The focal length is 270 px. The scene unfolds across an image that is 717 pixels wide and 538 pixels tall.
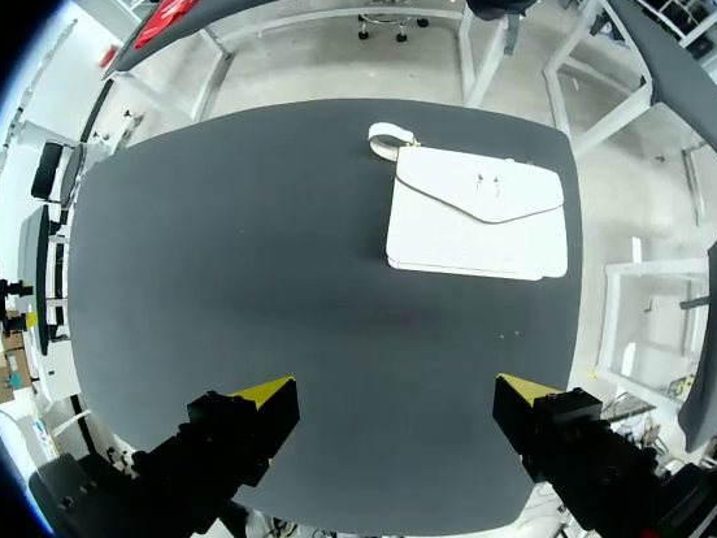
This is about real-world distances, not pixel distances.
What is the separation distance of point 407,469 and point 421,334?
0.202 meters

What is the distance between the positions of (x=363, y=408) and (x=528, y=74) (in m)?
1.684

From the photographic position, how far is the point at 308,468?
323mm

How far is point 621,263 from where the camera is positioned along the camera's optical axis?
0.903 meters

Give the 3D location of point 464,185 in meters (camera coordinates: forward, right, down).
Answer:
(0.250, 0.103, -0.085)

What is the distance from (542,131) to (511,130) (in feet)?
0.181

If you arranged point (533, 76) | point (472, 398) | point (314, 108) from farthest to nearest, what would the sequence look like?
point (533, 76)
point (314, 108)
point (472, 398)

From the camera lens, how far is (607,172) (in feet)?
3.039

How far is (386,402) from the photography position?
313mm

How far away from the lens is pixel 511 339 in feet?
0.966

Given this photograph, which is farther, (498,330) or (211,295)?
(211,295)

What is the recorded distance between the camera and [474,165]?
10.01 inches

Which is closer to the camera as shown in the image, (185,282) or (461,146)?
(461,146)

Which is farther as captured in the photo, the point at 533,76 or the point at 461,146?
the point at 533,76

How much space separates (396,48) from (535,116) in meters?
0.805

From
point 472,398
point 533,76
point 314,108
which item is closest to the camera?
point 472,398

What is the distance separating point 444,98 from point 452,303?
1.170 metres

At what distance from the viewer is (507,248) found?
24.4 centimetres

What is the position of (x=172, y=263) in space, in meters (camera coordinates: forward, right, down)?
(0.371, -0.305, -0.012)

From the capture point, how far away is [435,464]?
29.7cm

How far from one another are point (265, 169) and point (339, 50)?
1.327m

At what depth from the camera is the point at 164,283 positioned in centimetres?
37.3

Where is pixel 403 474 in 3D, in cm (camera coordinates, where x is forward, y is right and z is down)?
(30.3, 5.3, 28.9)
